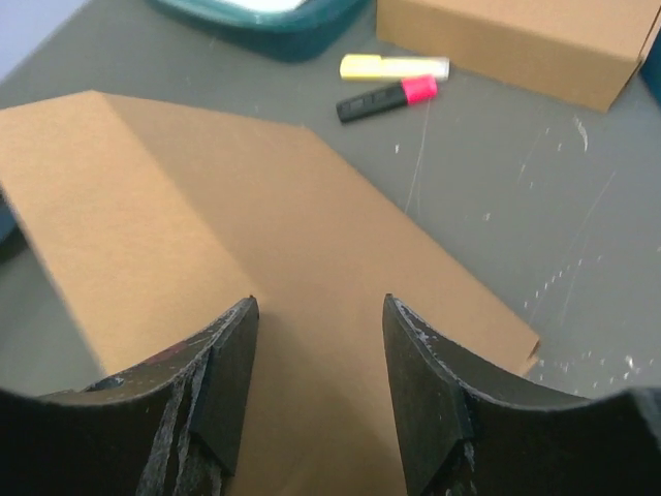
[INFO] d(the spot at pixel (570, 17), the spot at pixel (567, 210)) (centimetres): 18.0
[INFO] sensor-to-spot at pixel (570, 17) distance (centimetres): 37.1
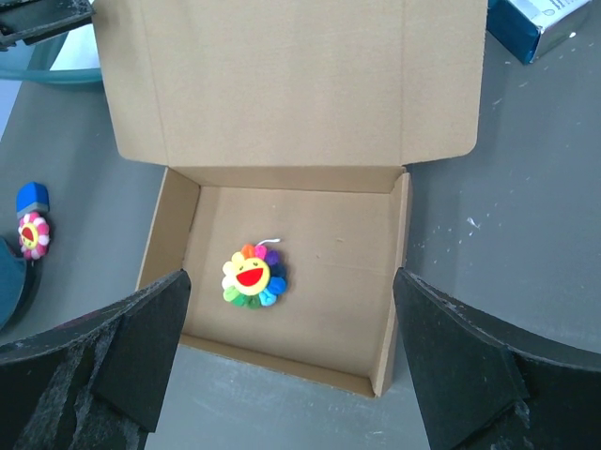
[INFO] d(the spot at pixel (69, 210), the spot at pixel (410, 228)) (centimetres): 48.6
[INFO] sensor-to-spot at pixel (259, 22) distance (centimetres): 31.4
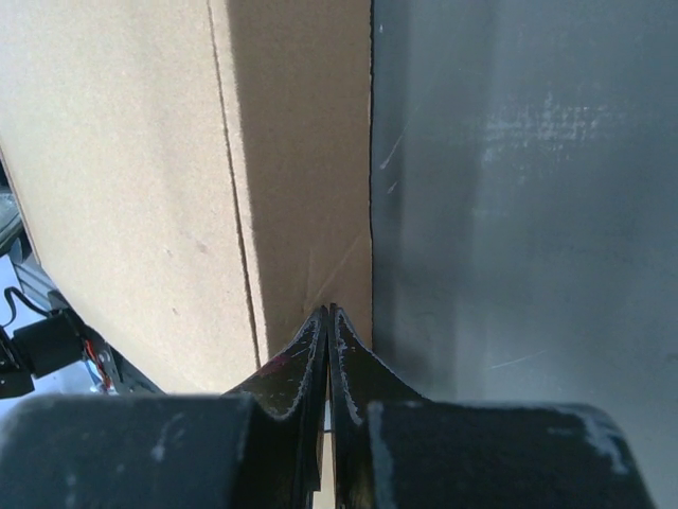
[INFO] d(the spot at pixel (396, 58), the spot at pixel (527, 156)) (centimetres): 5.4
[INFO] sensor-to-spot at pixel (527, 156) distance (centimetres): 12.2
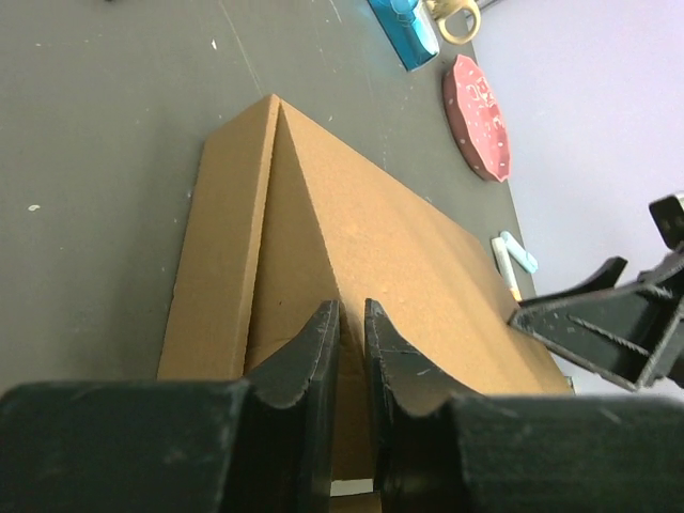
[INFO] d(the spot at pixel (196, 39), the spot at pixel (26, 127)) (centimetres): 12.4
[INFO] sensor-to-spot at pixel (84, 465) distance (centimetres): 3.1
